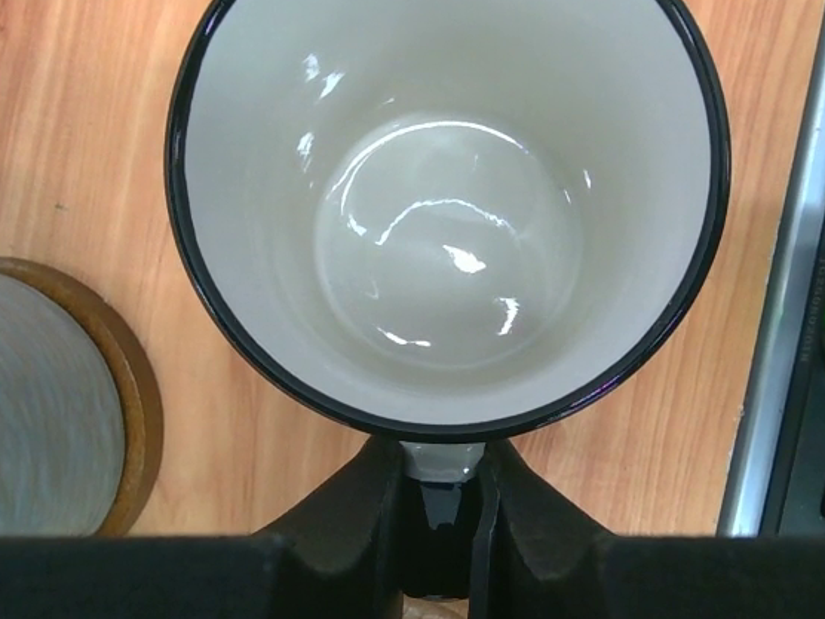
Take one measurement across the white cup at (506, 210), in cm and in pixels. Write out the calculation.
Actual size ≈ 8.6 cm
Edges: (171, 210), (723, 210)
Size in the image = 723 - 171 = 552 px
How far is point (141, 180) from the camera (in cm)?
20.3
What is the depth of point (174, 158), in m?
0.100
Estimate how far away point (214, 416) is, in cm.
20.7
